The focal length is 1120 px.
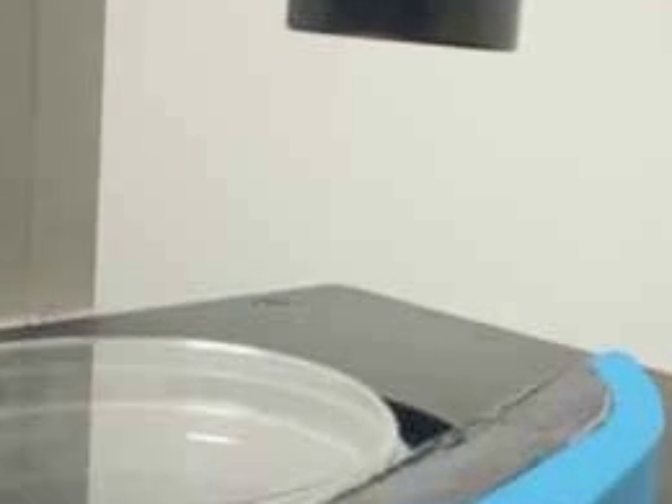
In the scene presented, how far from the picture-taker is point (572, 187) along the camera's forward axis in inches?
21.41

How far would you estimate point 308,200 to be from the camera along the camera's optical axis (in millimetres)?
663

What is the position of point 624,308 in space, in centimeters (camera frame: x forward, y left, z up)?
(52.2, -13.7, -2.7)

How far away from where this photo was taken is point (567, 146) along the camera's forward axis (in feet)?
1.791

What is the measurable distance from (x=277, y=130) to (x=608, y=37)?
23.1 centimetres

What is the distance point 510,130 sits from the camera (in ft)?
1.869

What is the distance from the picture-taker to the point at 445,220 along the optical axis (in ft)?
1.947

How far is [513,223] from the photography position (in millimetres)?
565

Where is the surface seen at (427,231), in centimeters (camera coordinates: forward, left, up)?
(60.3, -4.9, 1.1)

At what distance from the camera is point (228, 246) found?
0.713 m

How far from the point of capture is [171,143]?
2.441 ft

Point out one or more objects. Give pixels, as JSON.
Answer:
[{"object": "petri dish", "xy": [91, 445]}]

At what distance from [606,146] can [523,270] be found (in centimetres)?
7.7

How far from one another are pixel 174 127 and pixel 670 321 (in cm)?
36.7
